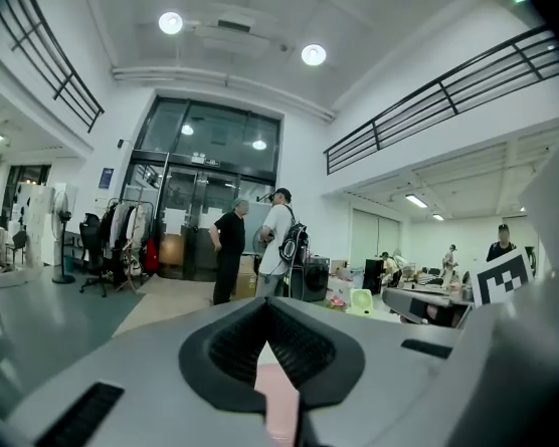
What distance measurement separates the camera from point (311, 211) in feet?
13.526

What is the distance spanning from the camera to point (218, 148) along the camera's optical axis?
359.1cm

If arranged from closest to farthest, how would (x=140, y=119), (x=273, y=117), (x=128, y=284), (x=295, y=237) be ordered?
(x=295, y=237) → (x=128, y=284) → (x=140, y=119) → (x=273, y=117)

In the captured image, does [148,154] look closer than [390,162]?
No

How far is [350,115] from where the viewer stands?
358.9cm

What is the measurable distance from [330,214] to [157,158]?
191.49 inches

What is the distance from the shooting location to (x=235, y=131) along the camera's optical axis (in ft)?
12.449

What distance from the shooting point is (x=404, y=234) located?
5.987 meters

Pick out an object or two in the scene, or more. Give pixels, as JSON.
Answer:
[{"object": "pink plate", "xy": [278, 395]}]

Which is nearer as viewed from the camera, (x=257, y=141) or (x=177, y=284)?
(x=177, y=284)

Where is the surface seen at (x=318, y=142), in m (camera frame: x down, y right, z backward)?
(-2.535, 1.240, -4.408)

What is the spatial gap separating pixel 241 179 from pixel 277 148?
1.511 metres

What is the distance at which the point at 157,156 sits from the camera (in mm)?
2872

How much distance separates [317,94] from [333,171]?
7.769 feet

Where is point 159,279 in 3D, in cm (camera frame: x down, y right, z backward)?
(125.5, -259.9, -265.1)

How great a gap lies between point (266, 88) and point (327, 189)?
10.667ft

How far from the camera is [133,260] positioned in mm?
2176

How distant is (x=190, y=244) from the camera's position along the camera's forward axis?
3.141 metres
